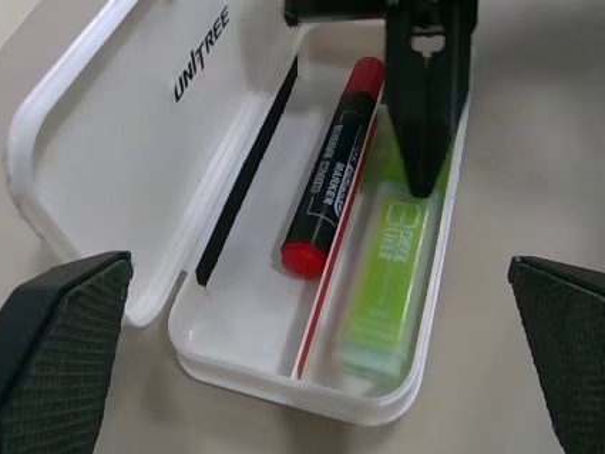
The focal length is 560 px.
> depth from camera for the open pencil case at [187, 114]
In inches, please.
Around 7.9 in.
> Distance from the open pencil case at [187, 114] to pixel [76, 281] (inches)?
Roughly 5.1 in in a straight line.
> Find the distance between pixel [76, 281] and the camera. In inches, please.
Depth: 3.2 in.
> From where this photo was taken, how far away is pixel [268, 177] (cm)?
It's roughly 23.9 cm from the lens.
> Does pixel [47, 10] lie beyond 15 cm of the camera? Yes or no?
yes
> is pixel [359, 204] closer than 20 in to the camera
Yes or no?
yes
